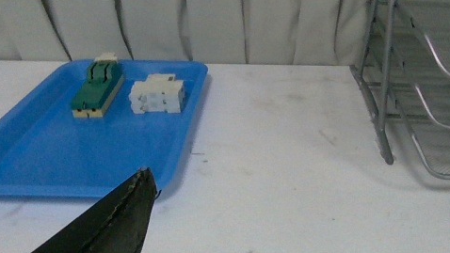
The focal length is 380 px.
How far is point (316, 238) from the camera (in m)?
0.396
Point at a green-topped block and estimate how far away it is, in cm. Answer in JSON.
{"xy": [96, 87], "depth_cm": 59.1}
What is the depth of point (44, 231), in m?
0.396
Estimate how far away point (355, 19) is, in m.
0.681
